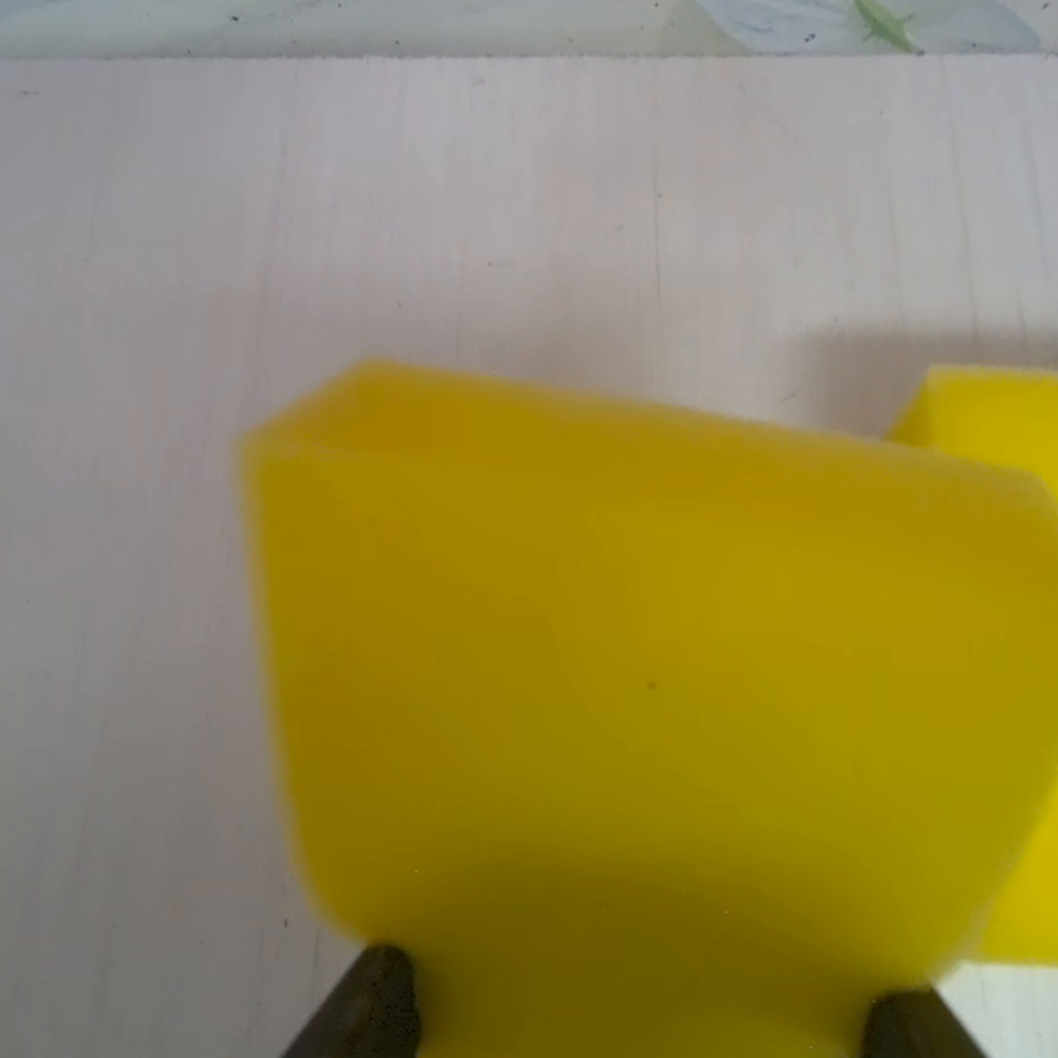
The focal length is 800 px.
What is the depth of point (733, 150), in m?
0.182
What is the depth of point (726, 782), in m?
0.071
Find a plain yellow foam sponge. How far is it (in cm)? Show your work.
Pixel: (682, 669)
Opposite edges: (276, 715), (1018, 848)
Span in the image = √((1018 − 276)² + (848 − 715)²) = 754 px
Real span ≈ 6.7 cm
Depth = focal length × real span / span in the image = 800 × 6.7 / 754 = 7.1 cm
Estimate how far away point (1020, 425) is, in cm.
13.1
